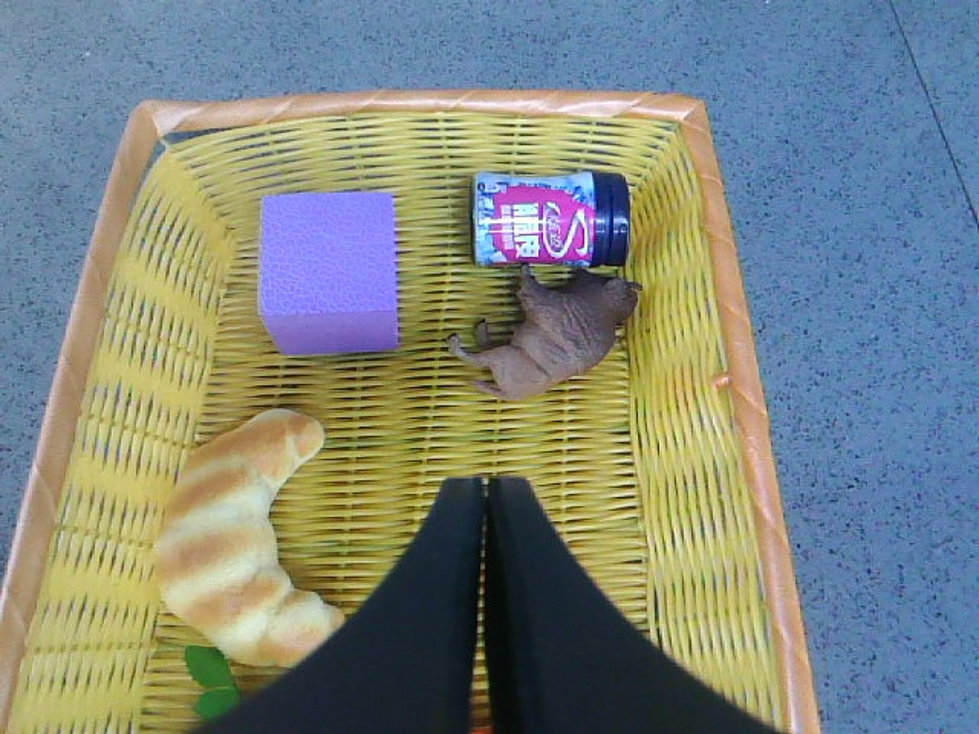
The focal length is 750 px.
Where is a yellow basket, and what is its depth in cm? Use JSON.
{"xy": [644, 454], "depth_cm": 36.1}
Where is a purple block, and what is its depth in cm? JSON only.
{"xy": [328, 259], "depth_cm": 34.1}
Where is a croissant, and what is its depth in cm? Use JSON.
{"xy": [225, 584], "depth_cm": 30.7}
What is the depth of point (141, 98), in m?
0.46
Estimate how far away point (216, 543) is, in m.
0.31
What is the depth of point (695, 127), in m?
0.38
